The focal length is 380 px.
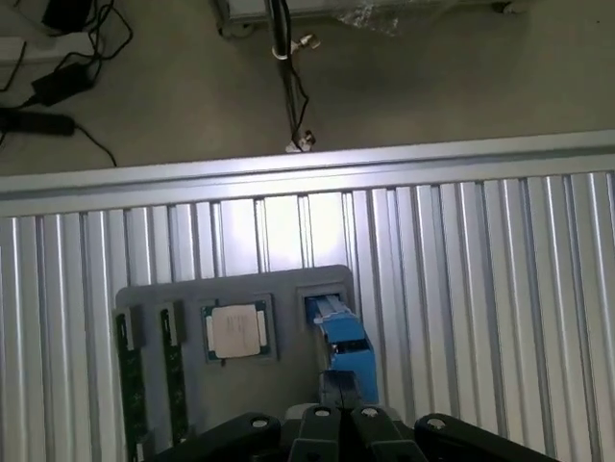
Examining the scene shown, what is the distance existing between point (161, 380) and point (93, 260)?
0.399 feet

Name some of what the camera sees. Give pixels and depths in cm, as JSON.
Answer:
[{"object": "disk", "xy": [340, 341], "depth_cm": 17.2}, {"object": "slatted aluminium table", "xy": [501, 289], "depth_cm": 33.3}, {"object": "small square silver chip", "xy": [234, 329], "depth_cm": 31.1}]

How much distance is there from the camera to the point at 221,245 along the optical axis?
33.6cm

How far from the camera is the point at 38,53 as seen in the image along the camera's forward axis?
117.0 cm

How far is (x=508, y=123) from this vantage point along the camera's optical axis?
1.19 metres

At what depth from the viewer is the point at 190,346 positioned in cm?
32.5

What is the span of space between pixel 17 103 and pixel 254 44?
765 mm

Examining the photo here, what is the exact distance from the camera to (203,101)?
3.909 ft

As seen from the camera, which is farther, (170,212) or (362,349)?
(170,212)

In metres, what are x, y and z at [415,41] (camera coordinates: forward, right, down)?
(1.208, 0.350, -0.623)

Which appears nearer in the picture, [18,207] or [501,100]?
[18,207]

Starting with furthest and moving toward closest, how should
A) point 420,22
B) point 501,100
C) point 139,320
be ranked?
1. point 501,100
2. point 420,22
3. point 139,320

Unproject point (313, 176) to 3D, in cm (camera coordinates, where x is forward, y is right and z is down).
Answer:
(33.9, 0.6, -5.3)

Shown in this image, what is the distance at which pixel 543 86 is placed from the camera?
1203mm

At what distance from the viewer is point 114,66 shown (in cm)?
119.1

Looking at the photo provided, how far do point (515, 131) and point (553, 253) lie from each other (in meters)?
1.02

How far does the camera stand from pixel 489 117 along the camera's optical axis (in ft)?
3.91

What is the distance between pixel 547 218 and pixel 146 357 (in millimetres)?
375
